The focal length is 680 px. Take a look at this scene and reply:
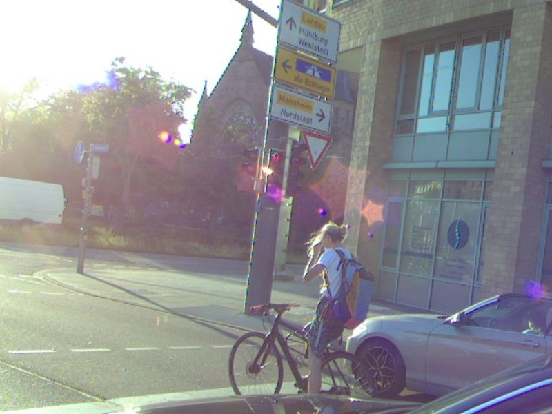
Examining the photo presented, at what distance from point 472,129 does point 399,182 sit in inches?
111

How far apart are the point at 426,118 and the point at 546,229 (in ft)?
16.3

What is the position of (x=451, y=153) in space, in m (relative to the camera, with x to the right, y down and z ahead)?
(4.36, -1.32, 16.59)

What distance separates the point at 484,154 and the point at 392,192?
3.59 meters

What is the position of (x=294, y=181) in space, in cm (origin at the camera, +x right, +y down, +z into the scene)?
(72, -83, 2385)

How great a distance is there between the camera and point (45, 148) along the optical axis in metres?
78.8

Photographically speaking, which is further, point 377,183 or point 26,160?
point 26,160

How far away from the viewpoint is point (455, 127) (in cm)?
1683

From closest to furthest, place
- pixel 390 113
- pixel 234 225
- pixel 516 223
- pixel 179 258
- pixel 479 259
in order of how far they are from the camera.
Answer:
pixel 516 223
pixel 479 259
pixel 390 113
pixel 179 258
pixel 234 225

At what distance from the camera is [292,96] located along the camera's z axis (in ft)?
45.3

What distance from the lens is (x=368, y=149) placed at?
18.4m

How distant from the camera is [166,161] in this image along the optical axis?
6495cm

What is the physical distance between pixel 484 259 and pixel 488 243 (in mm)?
1265

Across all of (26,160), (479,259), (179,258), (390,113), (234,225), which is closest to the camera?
(479,259)

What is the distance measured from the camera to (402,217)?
17875mm

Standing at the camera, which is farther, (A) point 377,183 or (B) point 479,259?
(A) point 377,183

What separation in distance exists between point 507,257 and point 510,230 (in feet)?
1.77

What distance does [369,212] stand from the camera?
60.5 feet

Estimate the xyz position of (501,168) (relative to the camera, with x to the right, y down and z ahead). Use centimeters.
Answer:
(486, -83, 1418)

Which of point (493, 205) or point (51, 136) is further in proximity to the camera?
point (51, 136)

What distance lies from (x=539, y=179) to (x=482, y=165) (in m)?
1.71

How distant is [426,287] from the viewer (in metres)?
16.8

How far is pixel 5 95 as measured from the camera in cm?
8928
